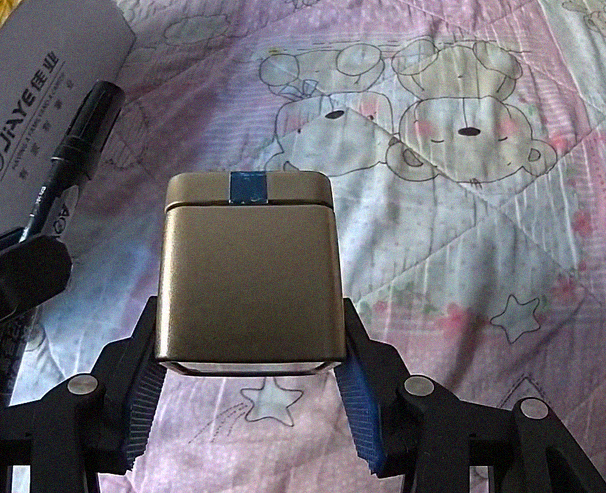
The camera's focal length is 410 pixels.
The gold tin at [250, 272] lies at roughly 9.8 cm from the camera.
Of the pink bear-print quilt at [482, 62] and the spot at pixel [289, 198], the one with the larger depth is the pink bear-print quilt at [482, 62].
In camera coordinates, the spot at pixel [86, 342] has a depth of 21.8 cm.
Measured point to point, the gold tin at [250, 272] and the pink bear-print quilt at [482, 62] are 24.9 cm apart.
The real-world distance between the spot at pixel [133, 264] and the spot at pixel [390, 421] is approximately 20.2 cm.
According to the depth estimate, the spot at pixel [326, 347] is 9.3 cm from the camera.
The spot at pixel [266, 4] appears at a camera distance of 31.7 cm.
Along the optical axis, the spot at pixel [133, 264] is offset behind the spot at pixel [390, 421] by 15.9 cm.
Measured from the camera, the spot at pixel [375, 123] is 24.5 cm away.
